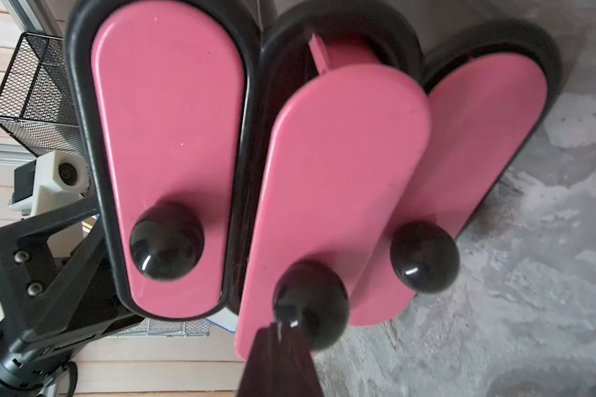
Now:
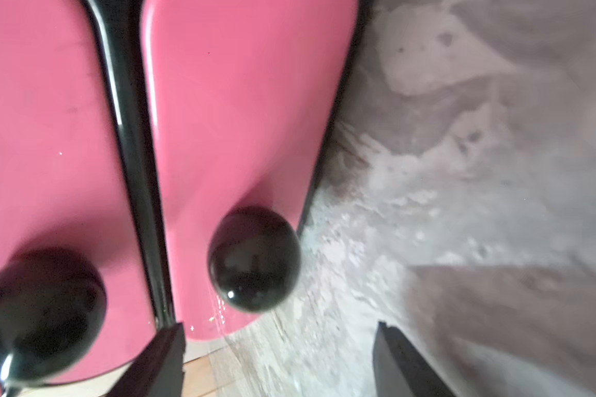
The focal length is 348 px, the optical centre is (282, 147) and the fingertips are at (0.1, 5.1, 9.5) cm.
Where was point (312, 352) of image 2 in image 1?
[432, 352]
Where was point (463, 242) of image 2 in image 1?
out of view
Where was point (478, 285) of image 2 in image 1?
out of view
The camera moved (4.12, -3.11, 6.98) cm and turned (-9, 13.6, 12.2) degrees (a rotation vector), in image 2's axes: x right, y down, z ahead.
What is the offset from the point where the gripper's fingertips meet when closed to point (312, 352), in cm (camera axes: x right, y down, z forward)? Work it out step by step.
Same point in image 1: (432, 352)
Lens distortion: small
Without the rotation = (432, 352) rotated by (9, -13.6, -12.2) degrees = (364, 250)
Disparity in y = 250 - 352 = -102 px
Pixels from centre = 250 - 147 = 103 px
Depth = (focal length · move down - pixels from centre · move ahead) / disparity = (348 · (-3.11) - 103 · 6.98) / (-102) = (-1082.28 - 718.94) / (-102) = -1801.22 / (-102) = 17.7 cm
Right of the camera ≈ 1.6 cm
Down from the camera ≈ 9.8 cm
From the fingertips = (right, down, depth) - fingertips = (1.6, 9.8, 17.7) - (0.1, 5.1, 9.5) = (1.5, 4.7, 8.2) cm
Is that point where the fingertips would close? no
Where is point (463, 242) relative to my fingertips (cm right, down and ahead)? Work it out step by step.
Same point in image 1: out of view, so can't triangulate
Estimated depth ≈ 7.8 cm
Right of the camera = (x - centre x) · depth / focal length = (463 - 282) · 7.8 / 348 = 4.1 cm
Down from the camera = (y - centre y) · depth / focal length = (242 - 147) · 7.8 / 348 = 2.1 cm
From the fingertips = (right, down, depth) - fingertips = (4.1, 2.1, 7.8) - (0.1, 5.1, 9.5) = (4.0, -3.0, -1.7) cm
Is that point where the fingertips would close? no
